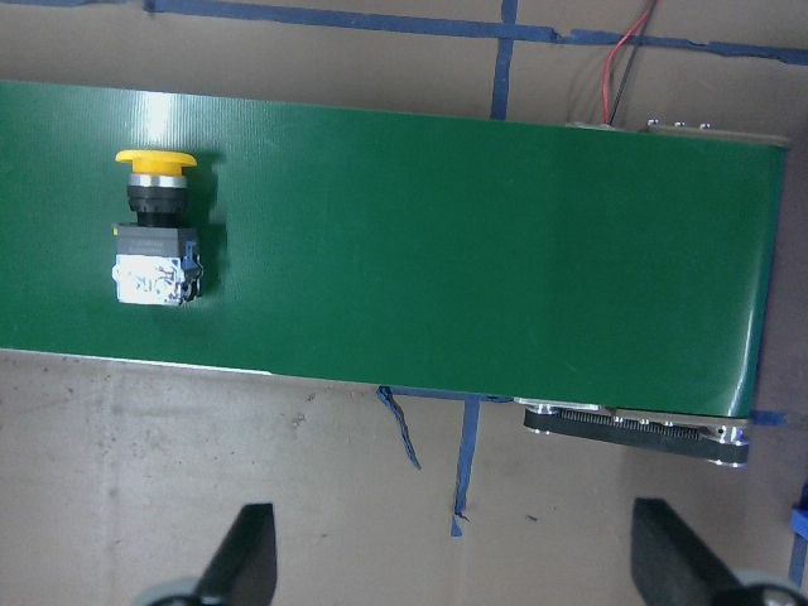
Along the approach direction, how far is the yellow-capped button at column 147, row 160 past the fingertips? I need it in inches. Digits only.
6.4
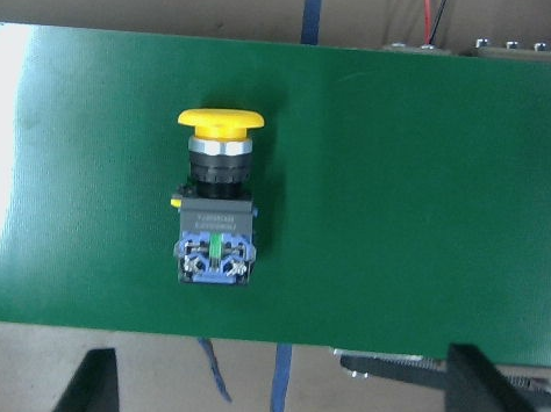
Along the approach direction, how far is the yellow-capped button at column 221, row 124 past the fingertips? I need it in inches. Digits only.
3.7
